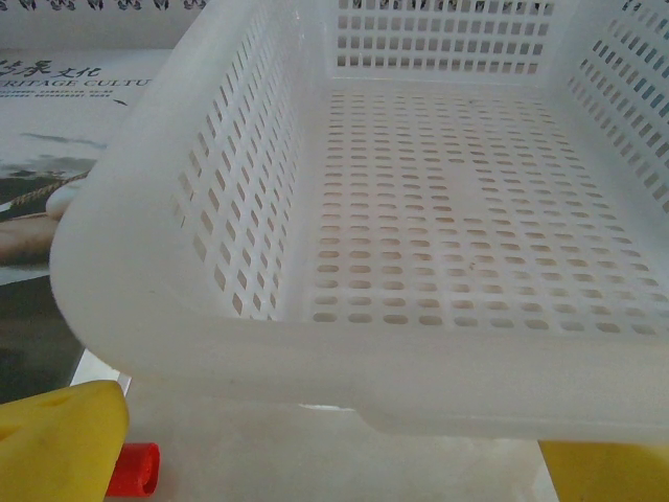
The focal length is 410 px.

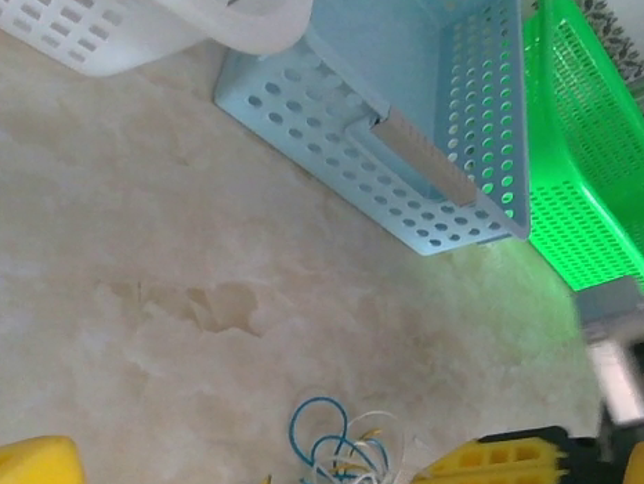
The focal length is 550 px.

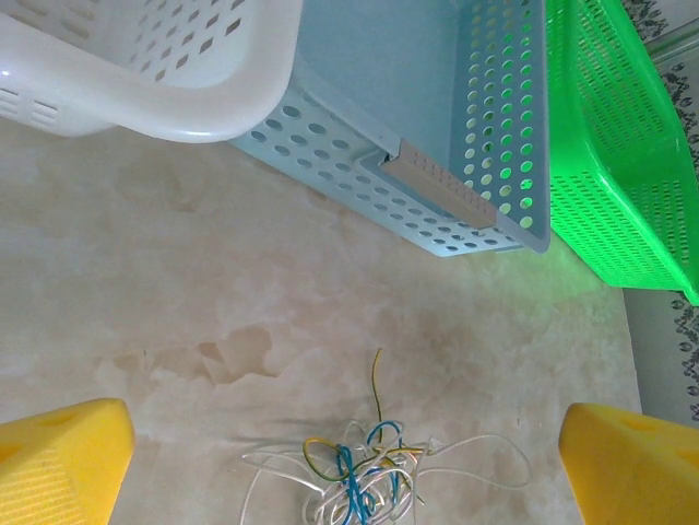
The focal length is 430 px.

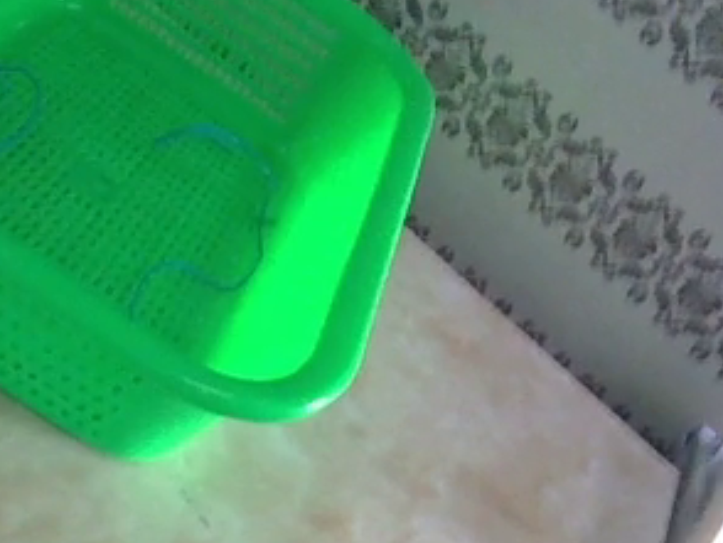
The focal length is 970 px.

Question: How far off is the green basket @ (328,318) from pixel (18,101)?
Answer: 9 inches

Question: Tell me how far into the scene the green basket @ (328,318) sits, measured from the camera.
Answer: 15 inches

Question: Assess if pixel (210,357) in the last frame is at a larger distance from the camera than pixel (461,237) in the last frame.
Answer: Nope

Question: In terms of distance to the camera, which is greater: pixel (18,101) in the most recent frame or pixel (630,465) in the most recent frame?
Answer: Pixel (630,465) in the most recent frame

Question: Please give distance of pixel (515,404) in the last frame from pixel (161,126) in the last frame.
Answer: 11 inches

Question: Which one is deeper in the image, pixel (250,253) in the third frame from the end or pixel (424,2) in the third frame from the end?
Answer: Pixel (424,2) in the third frame from the end

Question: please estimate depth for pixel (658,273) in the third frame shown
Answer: 18 inches

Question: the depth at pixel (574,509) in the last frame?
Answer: 22 inches

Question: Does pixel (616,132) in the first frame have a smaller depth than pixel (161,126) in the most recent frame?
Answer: Yep

